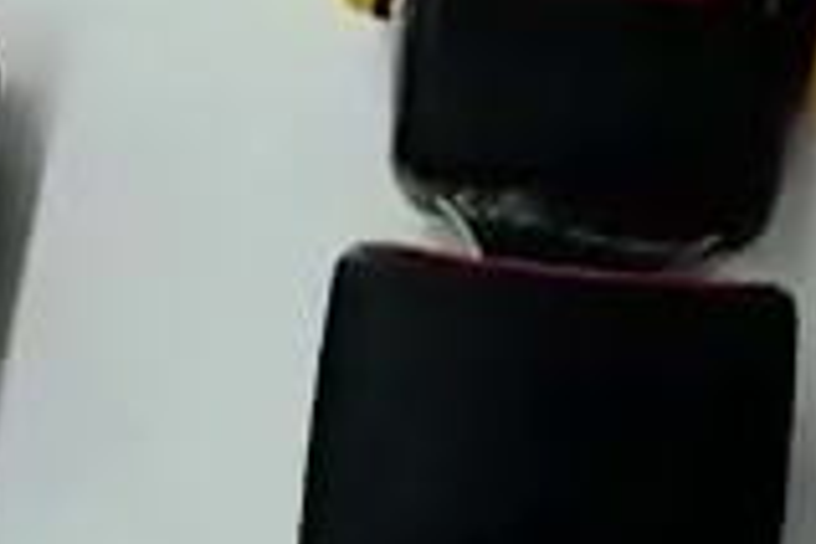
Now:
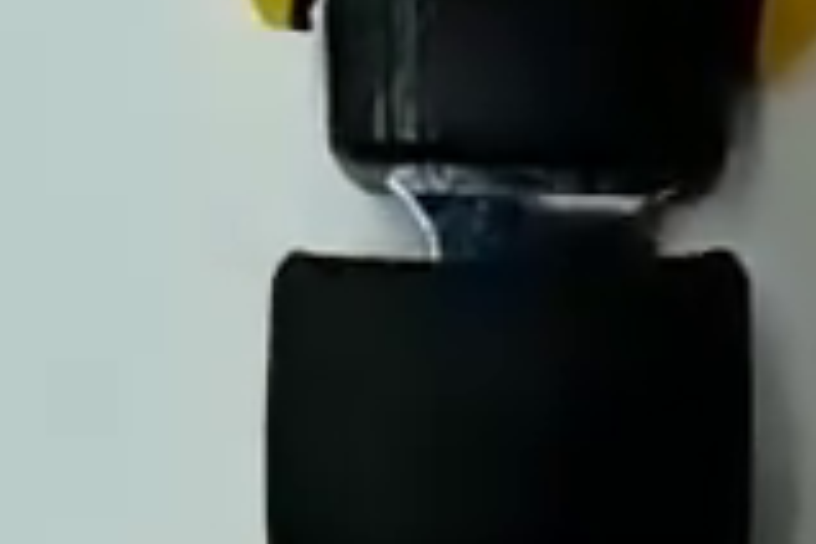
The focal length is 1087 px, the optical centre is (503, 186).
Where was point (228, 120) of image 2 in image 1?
out of view
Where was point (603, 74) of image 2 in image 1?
moved
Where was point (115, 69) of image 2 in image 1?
out of view
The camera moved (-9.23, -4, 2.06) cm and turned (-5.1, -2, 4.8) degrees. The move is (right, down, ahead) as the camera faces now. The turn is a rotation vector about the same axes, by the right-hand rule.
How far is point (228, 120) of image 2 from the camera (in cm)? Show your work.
Match in image 1: out of view, so can't triangulate
Depth ≈ 14.9 cm
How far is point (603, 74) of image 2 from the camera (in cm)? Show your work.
Match in image 1: it moved, so can't triangulate
Depth ≈ 12.2 cm
